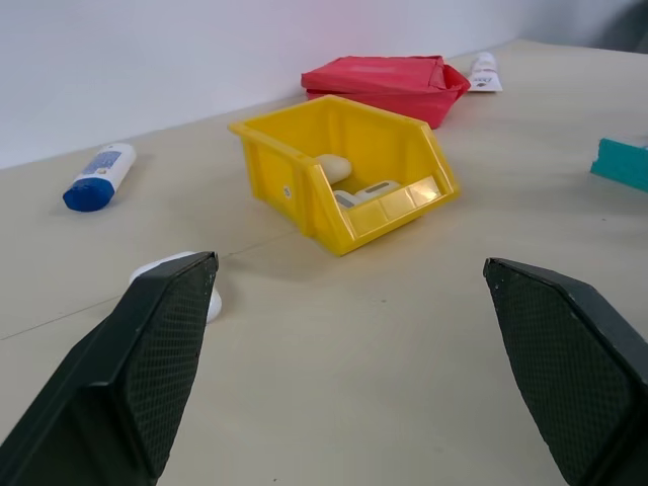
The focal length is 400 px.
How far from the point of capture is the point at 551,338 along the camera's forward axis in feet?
0.242

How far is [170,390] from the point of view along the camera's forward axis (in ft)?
0.233

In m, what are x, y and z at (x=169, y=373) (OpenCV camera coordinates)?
(-0.027, 0.023, 0.071)

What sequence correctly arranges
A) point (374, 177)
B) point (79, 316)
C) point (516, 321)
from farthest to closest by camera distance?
point (374, 177) → point (79, 316) → point (516, 321)

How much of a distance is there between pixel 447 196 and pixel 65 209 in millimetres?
400

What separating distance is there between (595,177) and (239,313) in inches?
13.84

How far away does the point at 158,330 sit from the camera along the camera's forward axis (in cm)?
6.6

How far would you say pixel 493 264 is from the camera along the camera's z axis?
0.327 feet

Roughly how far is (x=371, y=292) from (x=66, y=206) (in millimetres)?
366

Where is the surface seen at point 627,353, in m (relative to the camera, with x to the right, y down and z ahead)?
(0.046, 0.017, 0.059)

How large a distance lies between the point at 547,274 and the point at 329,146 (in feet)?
1.195

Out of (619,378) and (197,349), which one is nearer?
(619,378)

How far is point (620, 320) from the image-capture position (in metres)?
0.066

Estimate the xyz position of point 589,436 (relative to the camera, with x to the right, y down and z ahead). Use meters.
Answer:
(0.043, 0.032, 0.064)

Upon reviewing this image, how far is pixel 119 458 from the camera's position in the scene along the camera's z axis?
0.060 meters

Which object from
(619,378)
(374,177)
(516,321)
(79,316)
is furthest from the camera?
(374,177)

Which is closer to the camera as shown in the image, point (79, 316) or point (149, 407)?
point (149, 407)

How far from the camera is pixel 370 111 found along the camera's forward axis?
14.61 inches

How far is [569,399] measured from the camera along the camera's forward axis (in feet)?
0.225

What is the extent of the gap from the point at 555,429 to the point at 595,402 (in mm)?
12

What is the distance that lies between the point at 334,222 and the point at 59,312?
0.213 m

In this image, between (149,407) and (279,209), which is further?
(279,209)

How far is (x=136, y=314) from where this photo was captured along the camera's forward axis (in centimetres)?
6.5
